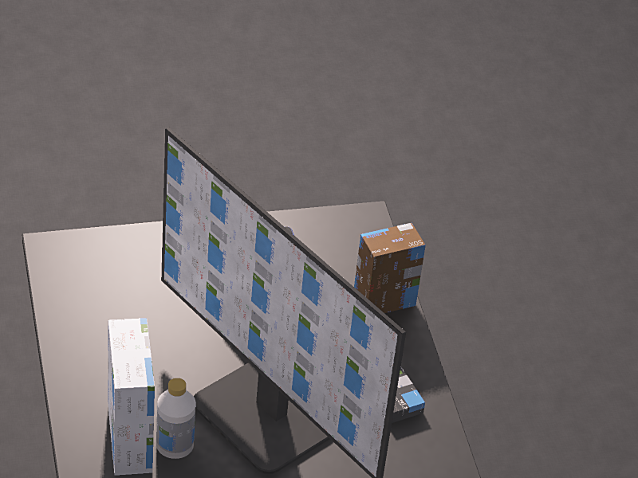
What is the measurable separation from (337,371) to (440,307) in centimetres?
156.8

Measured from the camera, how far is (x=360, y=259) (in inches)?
136.79

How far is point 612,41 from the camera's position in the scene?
5409 mm

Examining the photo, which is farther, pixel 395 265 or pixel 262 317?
pixel 395 265

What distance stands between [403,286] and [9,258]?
56.32 inches

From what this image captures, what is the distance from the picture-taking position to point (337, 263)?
11.850ft

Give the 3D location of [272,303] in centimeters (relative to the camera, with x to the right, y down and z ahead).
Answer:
(-7.7, 10.6, 311.4)

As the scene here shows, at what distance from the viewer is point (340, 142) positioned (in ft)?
16.407

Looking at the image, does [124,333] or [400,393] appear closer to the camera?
[124,333]

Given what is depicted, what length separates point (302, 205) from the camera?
481.2 centimetres

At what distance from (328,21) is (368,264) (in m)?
2.042

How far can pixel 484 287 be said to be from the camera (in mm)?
4649

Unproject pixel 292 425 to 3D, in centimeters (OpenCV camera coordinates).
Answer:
(-4.7, 32.6, 329.9)

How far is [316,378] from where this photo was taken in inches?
122.33

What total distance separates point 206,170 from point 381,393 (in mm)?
470

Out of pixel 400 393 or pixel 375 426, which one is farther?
pixel 400 393

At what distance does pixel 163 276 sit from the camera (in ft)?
11.096
